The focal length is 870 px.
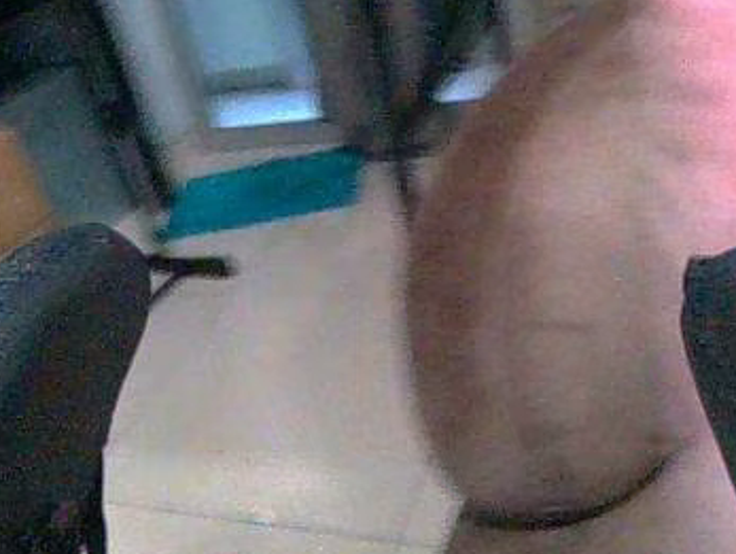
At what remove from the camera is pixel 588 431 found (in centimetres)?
60.3

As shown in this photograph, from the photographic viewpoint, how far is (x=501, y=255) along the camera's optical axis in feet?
1.903

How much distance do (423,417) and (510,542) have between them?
4.77 inches

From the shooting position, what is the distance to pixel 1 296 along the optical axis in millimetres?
73

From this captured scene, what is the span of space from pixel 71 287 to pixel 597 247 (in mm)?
550

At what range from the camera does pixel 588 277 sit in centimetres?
59.0

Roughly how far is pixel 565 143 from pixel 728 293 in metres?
0.528

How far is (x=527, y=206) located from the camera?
1.923ft

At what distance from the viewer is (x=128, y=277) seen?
95mm

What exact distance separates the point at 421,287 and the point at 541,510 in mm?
179

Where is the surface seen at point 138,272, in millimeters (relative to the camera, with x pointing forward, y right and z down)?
(101, -27, -1)

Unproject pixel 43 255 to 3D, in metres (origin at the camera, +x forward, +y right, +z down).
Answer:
(0.087, -0.033, -0.002)

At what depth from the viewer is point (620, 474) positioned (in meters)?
0.627

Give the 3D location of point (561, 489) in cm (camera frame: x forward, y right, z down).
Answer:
(61.1, 13.4, 14.6)

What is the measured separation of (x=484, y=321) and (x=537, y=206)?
0.086 meters

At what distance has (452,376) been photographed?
590 mm

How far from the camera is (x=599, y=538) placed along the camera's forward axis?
0.633 metres
